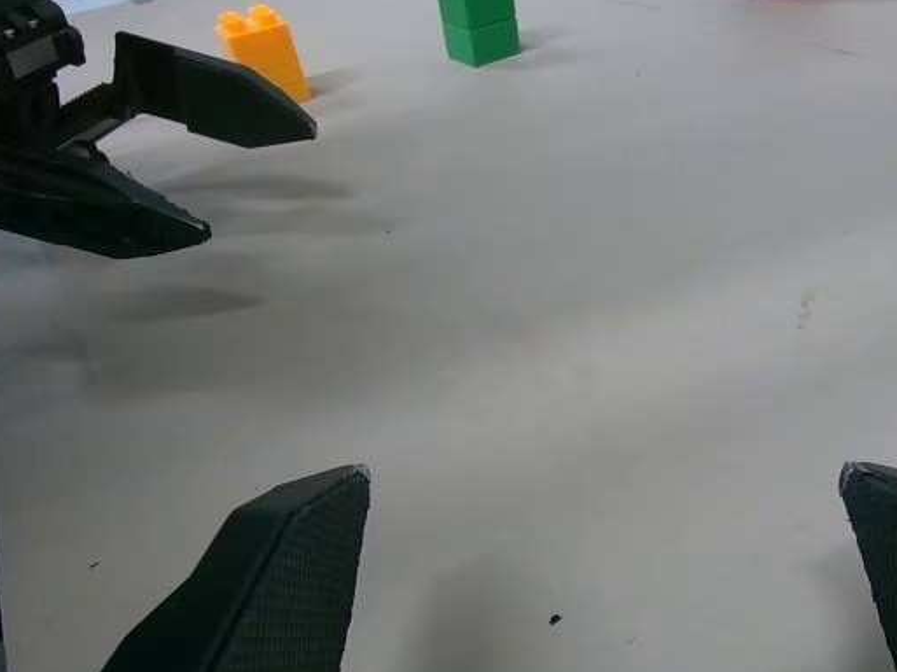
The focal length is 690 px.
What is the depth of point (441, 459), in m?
0.164
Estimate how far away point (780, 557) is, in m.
0.133
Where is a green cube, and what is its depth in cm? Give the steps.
Pixel: (476, 46)
Edges: (447, 46), (518, 40)
Span in pixels = sqrt((518 - 447)^2 + (46 - 40)^2) = 71 px
Actual span ≈ 3.9 cm
Depth = focal length * actual span / span in pixels = 690 * 3.9 / 71 = 37.9 cm
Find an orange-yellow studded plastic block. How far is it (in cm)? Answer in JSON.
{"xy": [259, 41], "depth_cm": 32.6}
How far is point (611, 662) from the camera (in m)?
0.123
